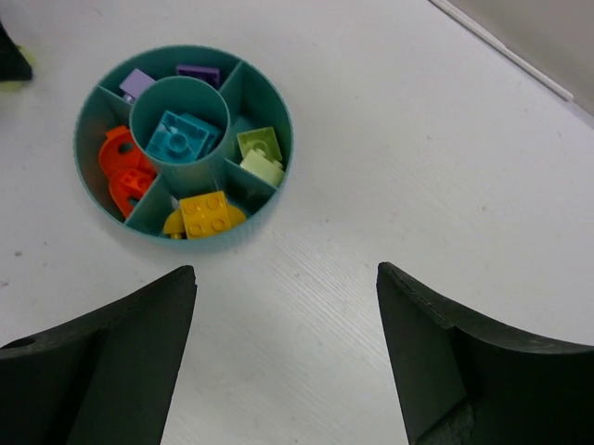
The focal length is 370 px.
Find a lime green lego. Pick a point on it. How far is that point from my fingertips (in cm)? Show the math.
Where the fingertips would meet: pixel (286, 272), depth ≈ 14.9 cm
Lime green lego: pixel (256, 164), depth ≈ 26.8 cm
Ahead = object depth − fingertip depth = 26.8 − 14.9 = 11.9 cm
Right of the fingertips ≈ -2.6 cm
Down from the fingertips ≈ -6.3 cm
Total distance = √(ahead² + right² + down²) = √(11.9² + (-2.6)² + (-6.3)²) = 13.7 cm
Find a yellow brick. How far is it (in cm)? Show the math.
Location: (205, 212)
Edges: (182, 220), (227, 211)
Span in the image = √((227 − 182)² + (220 − 211)²) = 46 px
Actual span ≈ 3.1 cm
Depth = focal length × actual span / span in the image = 370 × 3.1 / 46 = 24.9 cm
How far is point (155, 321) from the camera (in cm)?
10.7
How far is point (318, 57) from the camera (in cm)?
39.1
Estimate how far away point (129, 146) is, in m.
0.30
